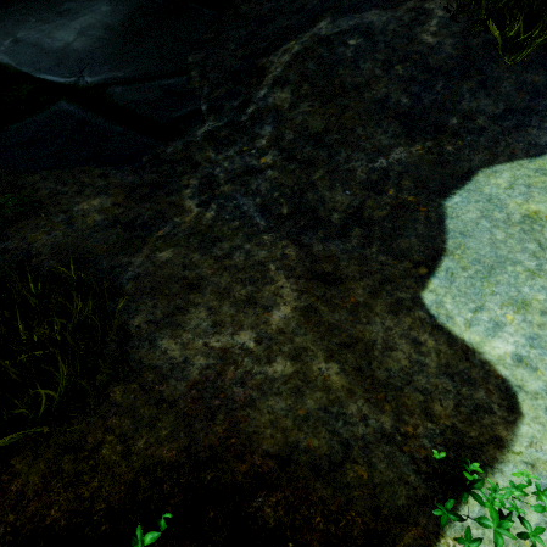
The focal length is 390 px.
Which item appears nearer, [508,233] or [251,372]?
[251,372]

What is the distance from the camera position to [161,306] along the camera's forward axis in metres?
2.98

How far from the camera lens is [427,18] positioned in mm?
4665

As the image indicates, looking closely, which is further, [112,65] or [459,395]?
[112,65]

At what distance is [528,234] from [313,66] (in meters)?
2.82

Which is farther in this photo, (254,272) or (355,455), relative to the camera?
(254,272)

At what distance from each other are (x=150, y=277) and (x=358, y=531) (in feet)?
7.68

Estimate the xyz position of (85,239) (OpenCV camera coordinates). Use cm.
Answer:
(-176, -31, 354)

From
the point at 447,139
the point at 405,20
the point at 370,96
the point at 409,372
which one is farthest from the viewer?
the point at 405,20

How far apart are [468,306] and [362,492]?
160cm

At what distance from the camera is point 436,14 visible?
467 cm

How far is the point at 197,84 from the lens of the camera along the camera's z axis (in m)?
5.28

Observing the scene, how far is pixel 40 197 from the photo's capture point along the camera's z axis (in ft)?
13.1

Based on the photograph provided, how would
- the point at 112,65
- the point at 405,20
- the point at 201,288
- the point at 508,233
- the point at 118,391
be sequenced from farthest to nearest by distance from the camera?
the point at 112,65 > the point at 405,20 > the point at 508,233 > the point at 201,288 > the point at 118,391

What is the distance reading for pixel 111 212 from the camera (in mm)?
3810

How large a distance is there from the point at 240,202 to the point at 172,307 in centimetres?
141

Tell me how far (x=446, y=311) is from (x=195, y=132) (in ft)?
11.2

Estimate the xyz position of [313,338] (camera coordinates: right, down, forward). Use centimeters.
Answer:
(27, 47, 276)

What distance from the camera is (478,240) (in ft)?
11.0

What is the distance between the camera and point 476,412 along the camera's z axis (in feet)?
7.93

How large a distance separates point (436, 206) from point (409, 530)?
2.66 m

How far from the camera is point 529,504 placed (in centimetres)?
203

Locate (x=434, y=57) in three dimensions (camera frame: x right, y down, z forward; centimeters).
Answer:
(162, -219, 442)
